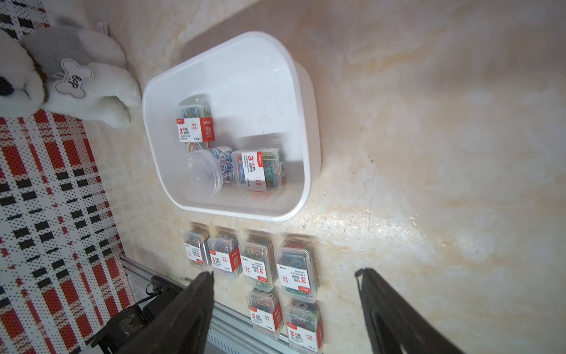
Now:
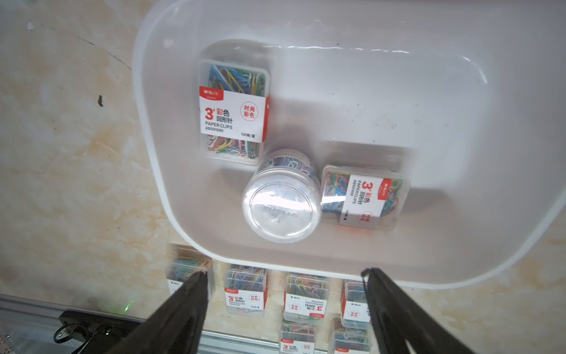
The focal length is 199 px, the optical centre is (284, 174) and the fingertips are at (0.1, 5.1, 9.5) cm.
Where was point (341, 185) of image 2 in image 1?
[239, 160]
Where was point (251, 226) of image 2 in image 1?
[191, 185]
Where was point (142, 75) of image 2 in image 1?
[146, 117]
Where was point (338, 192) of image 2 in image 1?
[240, 165]
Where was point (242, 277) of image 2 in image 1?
[218, 241]
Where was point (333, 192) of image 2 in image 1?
[238, 166]
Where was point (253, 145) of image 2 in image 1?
[200, 144]
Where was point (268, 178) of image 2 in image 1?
[194, 156]
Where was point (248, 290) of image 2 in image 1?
[221, 251]
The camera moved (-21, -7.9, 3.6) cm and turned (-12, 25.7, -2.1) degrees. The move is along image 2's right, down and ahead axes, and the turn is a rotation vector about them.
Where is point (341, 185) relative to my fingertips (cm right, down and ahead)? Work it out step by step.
In image 1: (239, 160)
Lens distortion: small
Corrected for the turn = (239, 160) rotated by (12, -25.7, 2.1) degrees = (122, 103)
Parallax in x = 122 - 341 = -219 px
Pixels from centre = 122 - 284 = -162 px
Depth = (focal length × move right - pixels from centre × move ahead) / parallax = (199 × (-21) - (-162) × 3.6) / (-219) = (-4179 - (-583.2)) / (-219) = -3595.8 / (-219) = 16.4 cm
Right of the camera = (x - centre x) × depth / focal length = (341 - 284) × 16.4 / 199 = 4.7 cm
Down from the camera = (y - centre y) × depth / focal length = (185 - 174) × 16.4 / 199 = 0.9 cm
Offset = (right, down, depth) - fingertips = (4.7, 0.9, 16.4) - (0.1, 5.1, 9.5) = (4.6, -4.2, 6.9) cm
Is that point where the fingertips would close? no
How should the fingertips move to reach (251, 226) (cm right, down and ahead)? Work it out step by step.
In image 1: (191, 185)
Lens distortion: small
Corrected for the turn = (191, 185) rotated by (12, -25.7, 2.1) degrees = (37, 131)
Parallax in x = 37 - 251 = -214 px
Pixels from centre = 37 - 284 = -247 px
Depth = (focal length × move right - pixels from centre × move ahead) / parallax = (199 × (-21) - (-247) × 3.6) / (-214) = (-4179 - (-889.2)) / (-214) = -3289.8 / (-214) = 15.4 cm
Right of the camera ≈ -2.5 cm
Down from the camera ≈ 3.7 cm
Offset = (right, down, depth) - fingertips = (-2.5, 3.7, 15.4) - (0.1, 5.1, 9.5) = (-2.6, -1.4, 5.9) cm
Is that point where the fingertips would close? no
